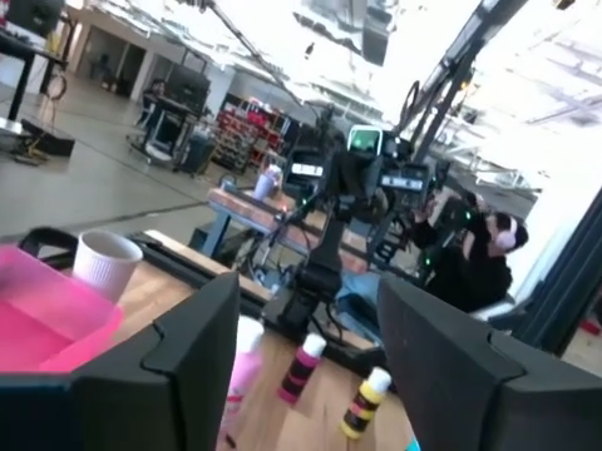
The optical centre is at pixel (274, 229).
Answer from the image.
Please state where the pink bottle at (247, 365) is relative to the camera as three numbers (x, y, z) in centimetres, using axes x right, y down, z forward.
(-2.3, 12.4, 37.1)

